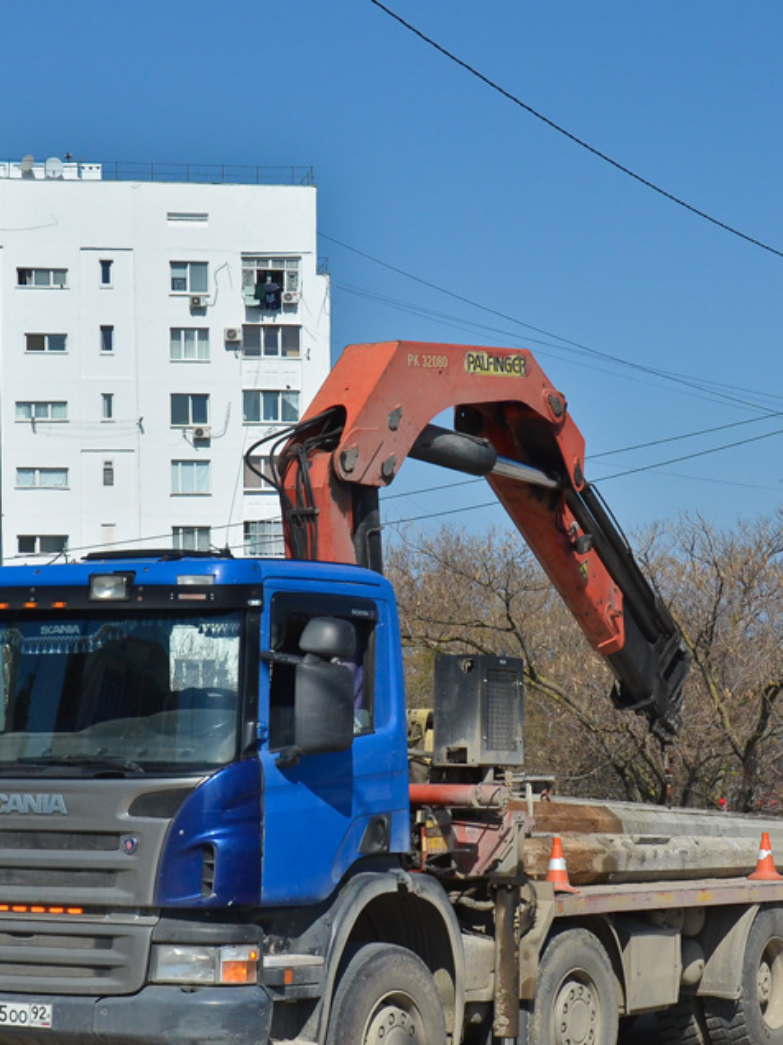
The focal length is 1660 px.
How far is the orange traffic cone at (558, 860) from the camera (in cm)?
923.4
